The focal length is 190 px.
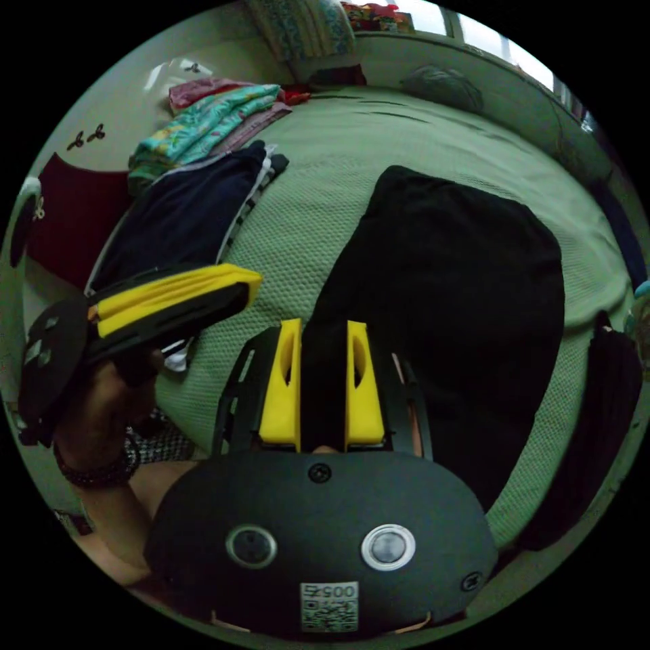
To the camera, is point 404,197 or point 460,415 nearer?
point 460,415

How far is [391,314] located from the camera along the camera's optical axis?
181 millimetres

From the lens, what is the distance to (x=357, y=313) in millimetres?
191

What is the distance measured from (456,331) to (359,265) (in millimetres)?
123

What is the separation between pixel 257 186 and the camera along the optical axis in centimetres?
23.2

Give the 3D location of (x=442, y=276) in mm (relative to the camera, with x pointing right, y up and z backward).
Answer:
(118, 55, -168)

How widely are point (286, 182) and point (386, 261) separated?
226mm

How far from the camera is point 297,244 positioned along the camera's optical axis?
21.9cm

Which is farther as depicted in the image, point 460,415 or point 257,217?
point 257,217

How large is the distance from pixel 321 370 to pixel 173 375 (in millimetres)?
233

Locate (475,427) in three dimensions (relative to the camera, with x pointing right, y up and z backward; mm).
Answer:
(153, -99, -143)

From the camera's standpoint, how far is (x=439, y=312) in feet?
0.536

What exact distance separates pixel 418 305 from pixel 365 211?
0.132 m

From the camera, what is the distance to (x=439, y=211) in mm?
173

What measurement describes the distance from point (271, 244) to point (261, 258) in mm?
23

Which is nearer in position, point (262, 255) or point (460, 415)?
point (460, 415)

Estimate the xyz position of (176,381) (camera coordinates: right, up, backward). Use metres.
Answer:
(-0.225, -0.076, -0.225)

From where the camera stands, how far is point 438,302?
0.165m

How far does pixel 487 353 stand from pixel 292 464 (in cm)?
19.8

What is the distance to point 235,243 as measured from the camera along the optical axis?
23.9 cm

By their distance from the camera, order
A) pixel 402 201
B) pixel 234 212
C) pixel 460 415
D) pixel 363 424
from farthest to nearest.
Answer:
1. pixel 234 212
2. pixel 402 201
3. pixel 460 415
4. pixel 363 424

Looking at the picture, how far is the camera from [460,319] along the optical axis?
157 mm

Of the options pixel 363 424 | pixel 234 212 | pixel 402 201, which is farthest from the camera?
pixel 234 212
